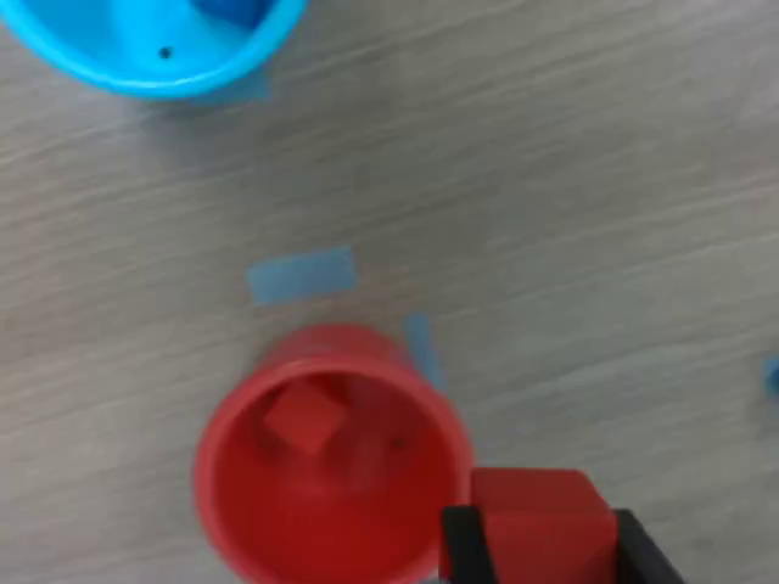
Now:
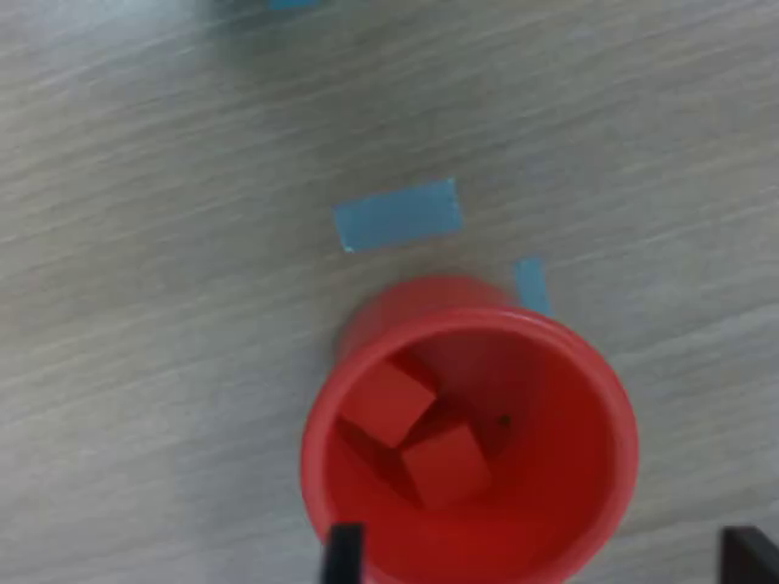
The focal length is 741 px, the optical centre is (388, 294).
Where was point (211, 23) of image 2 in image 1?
[144, 117]
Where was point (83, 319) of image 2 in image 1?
[31, 357]
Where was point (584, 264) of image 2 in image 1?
[462, 319]
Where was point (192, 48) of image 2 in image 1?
[126, 135]
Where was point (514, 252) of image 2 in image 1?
[401, 308]
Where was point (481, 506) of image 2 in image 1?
[363, 525]
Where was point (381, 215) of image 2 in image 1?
[287, 275]
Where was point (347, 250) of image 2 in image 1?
[258, 302]
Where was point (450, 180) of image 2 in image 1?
[346, 247]
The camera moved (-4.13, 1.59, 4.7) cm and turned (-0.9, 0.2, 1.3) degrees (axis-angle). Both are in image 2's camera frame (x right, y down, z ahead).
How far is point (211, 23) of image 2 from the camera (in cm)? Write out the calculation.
Match in image 1: (144, 117)
Lens distortion: small
Corrected for the turn = (144, 117) rotated by (0.9, -0.2, -1.3) degrees = (136, 110)
Parallax in y = 110 − 23 = 87 px
Pixels from centre = 110 − 294 = -184 px
Depth = (focal length × move down − pixels from centre × move ahead) ÷ parallax = (741 × 1.59 − (-184) × 4.7) ÷ 87 = (1178.19 − (-864.8)) ÷ 87 = 2042.99 ÷ 87 = 23.5 cm
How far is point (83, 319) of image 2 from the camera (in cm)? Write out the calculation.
Match in image 1: (31, 357)
Lens distortion: small
Corrected for the turn = (31, 357) rotated by (0.9, -0.2, -1.3) degrees = (30, 353)
Parallax in x = 30 − 83 = -53 px
Pixels from centre = 30 − 388 = -358 px
Depth = (focal length × move right − pixels from centre × move ahead) ÷ parallax = (741 × (-4.13) − (-358) × 4.7) ÷ (-53) = (-3060.33 − (-1682.6)) ÷ (-53) = -1377.73 ÷ (-53) = 26.0 cm
